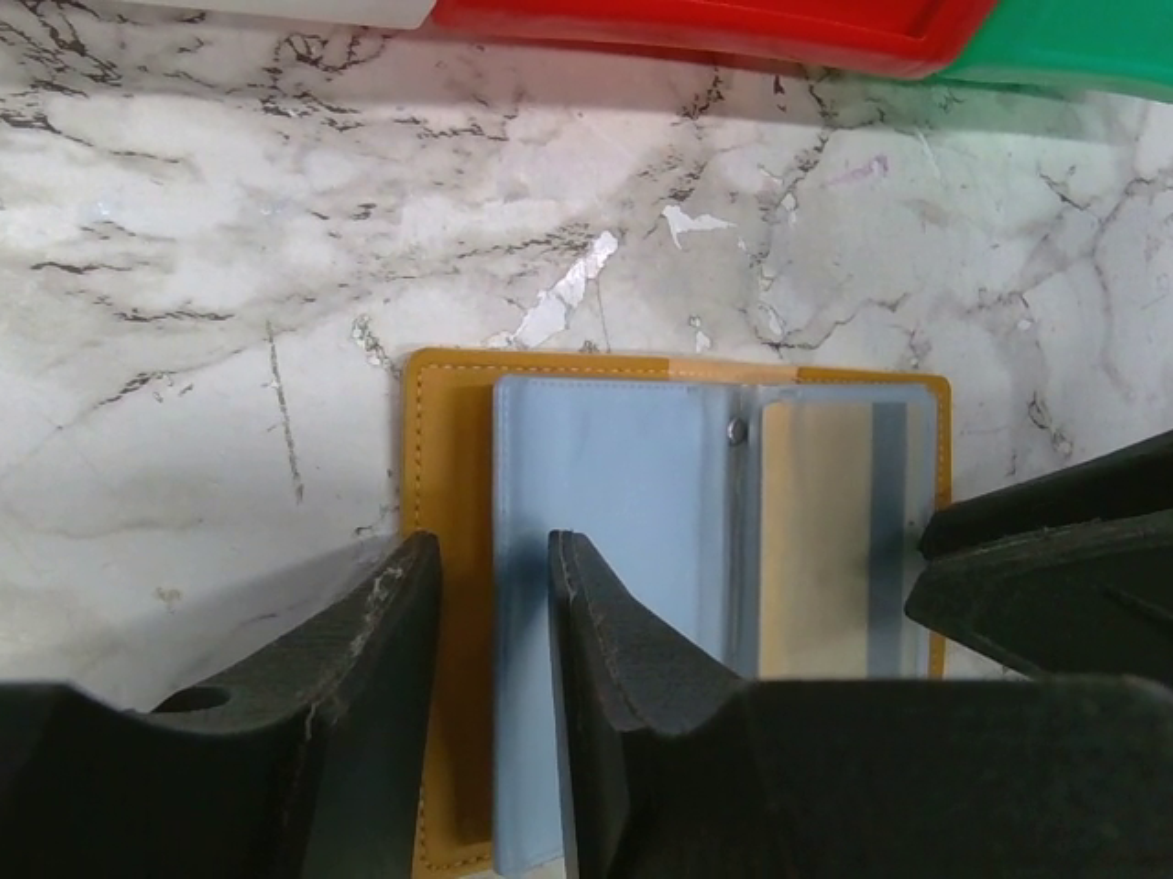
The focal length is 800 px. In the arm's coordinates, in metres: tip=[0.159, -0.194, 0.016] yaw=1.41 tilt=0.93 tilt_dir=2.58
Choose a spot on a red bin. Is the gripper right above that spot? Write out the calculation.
Red bin: pixel (891, 37)
Going straight down, the gripper lands at: (491, 547)
Offset right in the picture ≈ 0.078 m
Offset up in the picture ≈ 0.102 m
Picture right, in the arm's axes = (cos(yaw), sin(yaw)) = (cos(1.41), sin(1.41)) = (0.160, 0.987)
Picture up, in the arm's axes = (-sin(yaw), cos(yaw)) = (-0.987, 0.160)
Move = offset right × picture right + offset up × picture up = 0.078 × (0.160, 0.987) + 0.102 × (-0.987, 0.160) = (-0.088, 0.093) m
New position = tip + move = (0.159, -0.194) + (-0.088, 0.093) = (0.071, -0.101) m
Distance to move = √((-0.088)² + 0.093²) = 0.128 m
Lined up (within 0.02 m)? 0.128 ≥ 0.02, so no
